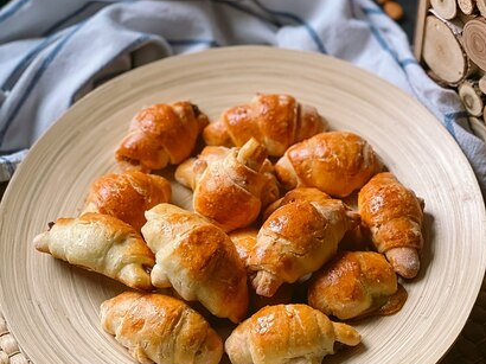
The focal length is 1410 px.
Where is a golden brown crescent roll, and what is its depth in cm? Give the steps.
Location: (288, 340)
Opposite edges: (224, 345), (359, 337)
Size in pixels = sqrt((359 - 224)^2 + (345 - 337)^2) = 135 px
Real size ≈ 8.4 cm
Depth = focal length * real size / size in pixels = 1410 * 8.4 / 135 = 87.7 cm
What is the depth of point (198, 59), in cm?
106.3
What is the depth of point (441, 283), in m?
0.928
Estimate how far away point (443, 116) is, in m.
1.046
